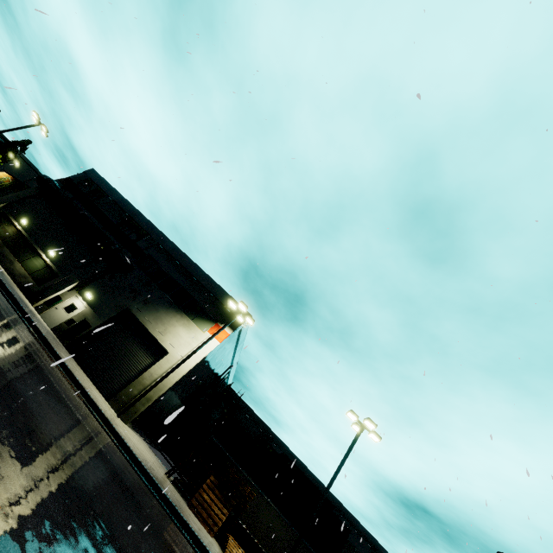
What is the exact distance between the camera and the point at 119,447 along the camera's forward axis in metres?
10.8

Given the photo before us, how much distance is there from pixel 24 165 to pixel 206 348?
85144 millimetres

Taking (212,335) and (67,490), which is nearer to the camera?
(67,490)

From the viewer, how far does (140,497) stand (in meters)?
8.33

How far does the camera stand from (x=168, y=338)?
20391 mm

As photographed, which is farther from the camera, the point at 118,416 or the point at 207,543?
the point at 118,416

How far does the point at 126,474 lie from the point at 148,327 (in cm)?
1289

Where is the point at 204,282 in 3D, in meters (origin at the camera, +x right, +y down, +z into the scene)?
(-6.13, 0.55, 23.50)

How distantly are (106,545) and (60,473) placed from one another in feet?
4.47

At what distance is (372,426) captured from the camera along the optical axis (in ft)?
56.0

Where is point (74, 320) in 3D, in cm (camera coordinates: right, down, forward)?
(-1440, 311, 1973)

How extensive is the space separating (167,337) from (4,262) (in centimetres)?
1385

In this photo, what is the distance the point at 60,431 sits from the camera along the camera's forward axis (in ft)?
20.4

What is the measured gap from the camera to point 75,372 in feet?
43.7

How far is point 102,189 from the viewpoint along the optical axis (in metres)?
27.3

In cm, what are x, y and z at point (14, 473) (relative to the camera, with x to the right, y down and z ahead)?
(-330, 247, 347)

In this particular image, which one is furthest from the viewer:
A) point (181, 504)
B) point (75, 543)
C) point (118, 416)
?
point (118, 416)

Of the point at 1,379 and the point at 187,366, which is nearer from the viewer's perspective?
the point at 1,379

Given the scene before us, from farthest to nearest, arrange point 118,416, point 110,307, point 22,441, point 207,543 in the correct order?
point 110,307, point 118,416, point 207,543, point 22,441

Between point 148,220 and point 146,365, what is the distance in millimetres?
13685

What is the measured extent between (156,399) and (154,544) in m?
12.9

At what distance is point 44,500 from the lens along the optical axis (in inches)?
143

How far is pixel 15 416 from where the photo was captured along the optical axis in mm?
4699
